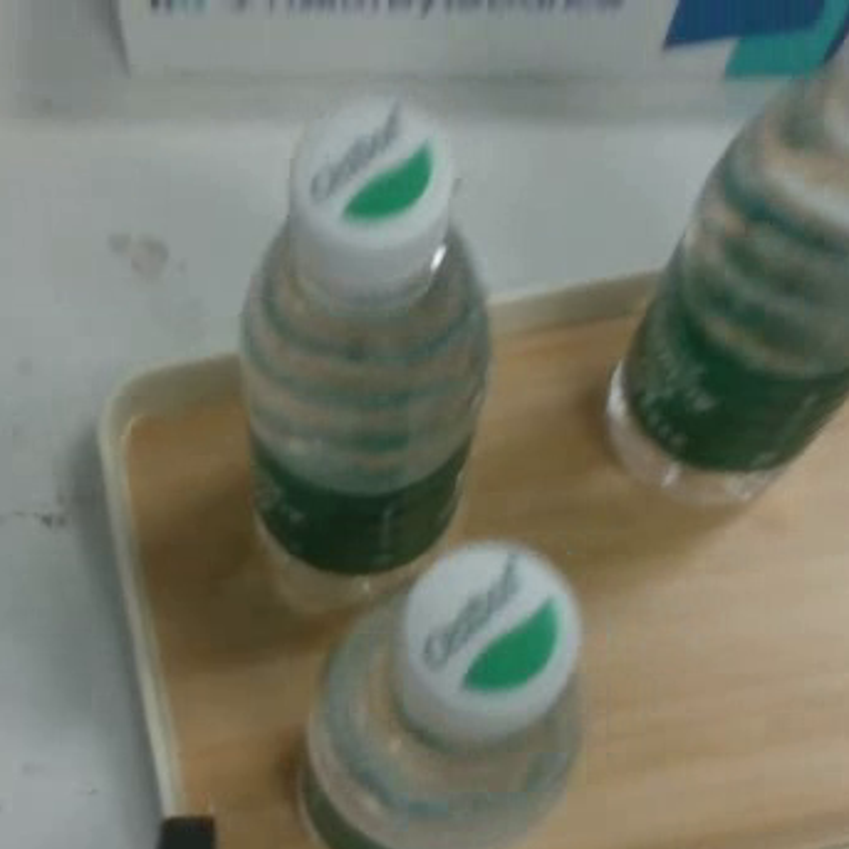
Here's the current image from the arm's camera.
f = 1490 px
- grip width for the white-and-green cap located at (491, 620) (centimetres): 3.5
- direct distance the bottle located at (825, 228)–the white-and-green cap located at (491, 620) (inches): 5.0
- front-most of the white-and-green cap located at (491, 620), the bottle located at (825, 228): white-and-green cap
